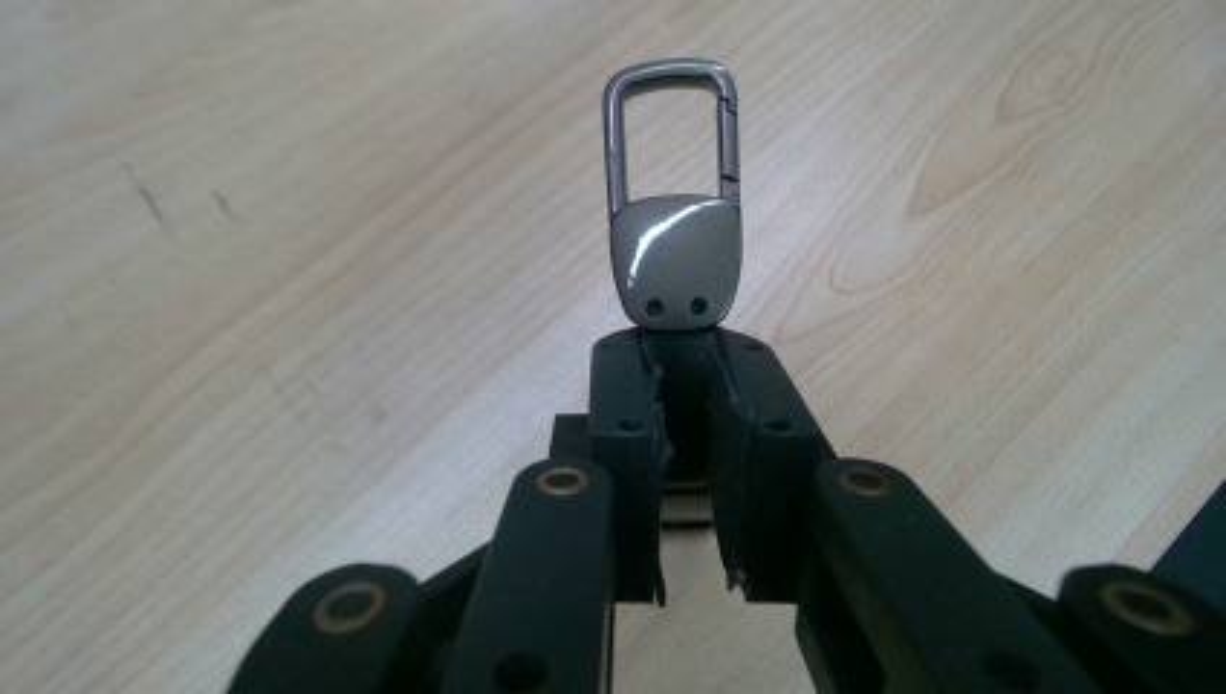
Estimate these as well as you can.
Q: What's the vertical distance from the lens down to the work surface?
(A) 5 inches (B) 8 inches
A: B
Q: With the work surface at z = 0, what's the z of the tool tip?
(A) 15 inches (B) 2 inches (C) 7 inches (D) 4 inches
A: D
